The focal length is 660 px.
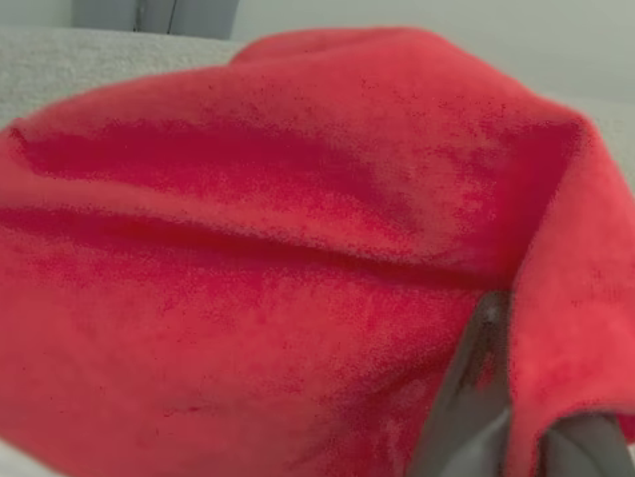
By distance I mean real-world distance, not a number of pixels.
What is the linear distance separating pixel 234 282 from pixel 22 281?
4.1 cm

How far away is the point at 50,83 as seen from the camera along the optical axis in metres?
0.243

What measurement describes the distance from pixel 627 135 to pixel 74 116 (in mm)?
299

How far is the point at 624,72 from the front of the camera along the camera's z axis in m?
0.714

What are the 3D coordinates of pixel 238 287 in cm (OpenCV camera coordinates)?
(-1.2, 0.8, 11.7)

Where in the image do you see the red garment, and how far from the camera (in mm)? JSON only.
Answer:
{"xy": [218, 242], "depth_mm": 119}

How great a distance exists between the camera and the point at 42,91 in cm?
23.9

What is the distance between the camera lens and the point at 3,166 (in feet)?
0.436

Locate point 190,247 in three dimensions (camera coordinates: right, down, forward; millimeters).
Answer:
(-20, 2, 120)

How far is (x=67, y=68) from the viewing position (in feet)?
0.828

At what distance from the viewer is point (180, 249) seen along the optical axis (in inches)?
4.75

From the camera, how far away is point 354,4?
0.589 meters

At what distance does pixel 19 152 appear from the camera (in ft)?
0.429
